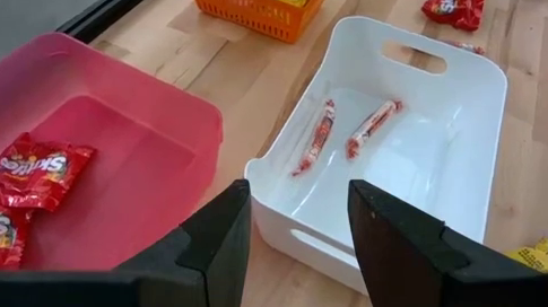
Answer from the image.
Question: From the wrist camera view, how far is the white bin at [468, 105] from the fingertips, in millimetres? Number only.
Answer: 257

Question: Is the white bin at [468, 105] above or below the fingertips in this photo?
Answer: above

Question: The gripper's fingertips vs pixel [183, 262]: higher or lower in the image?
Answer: higher

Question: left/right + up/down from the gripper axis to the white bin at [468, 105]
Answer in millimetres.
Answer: 159 right and 29 down

